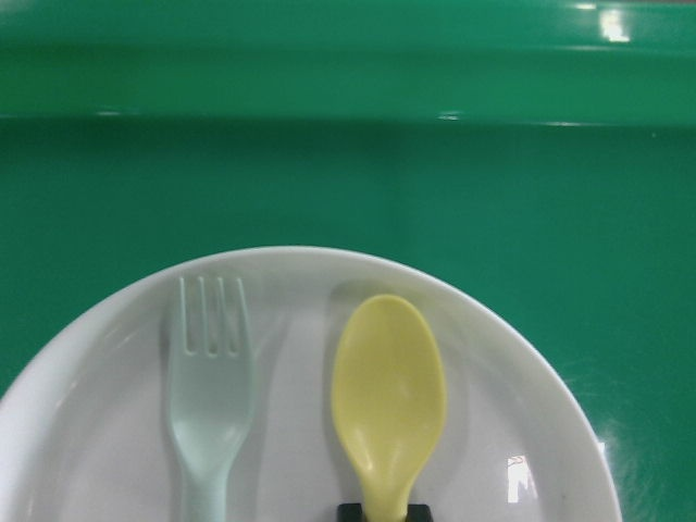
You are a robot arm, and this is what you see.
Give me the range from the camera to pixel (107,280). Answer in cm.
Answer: 16.1
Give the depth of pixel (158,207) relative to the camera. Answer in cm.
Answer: 16.1
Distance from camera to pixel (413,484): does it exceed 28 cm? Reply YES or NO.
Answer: NO
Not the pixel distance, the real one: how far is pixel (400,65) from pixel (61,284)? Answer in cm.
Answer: 12.9
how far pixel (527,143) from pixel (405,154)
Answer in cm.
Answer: 4.0
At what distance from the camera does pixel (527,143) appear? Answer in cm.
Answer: 16.5
